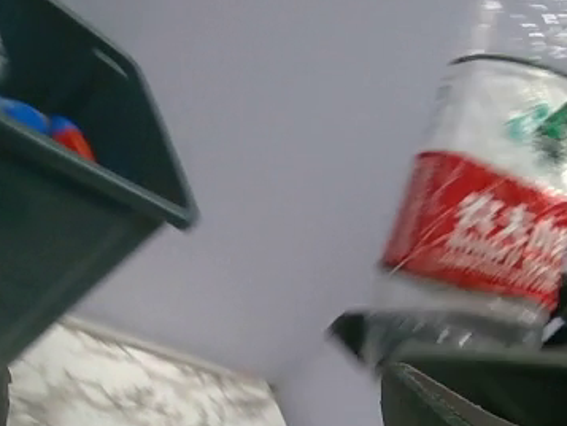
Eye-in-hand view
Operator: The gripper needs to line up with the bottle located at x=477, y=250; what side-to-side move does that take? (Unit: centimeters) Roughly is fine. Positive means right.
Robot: +10
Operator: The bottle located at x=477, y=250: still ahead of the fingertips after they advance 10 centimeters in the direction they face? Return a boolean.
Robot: False
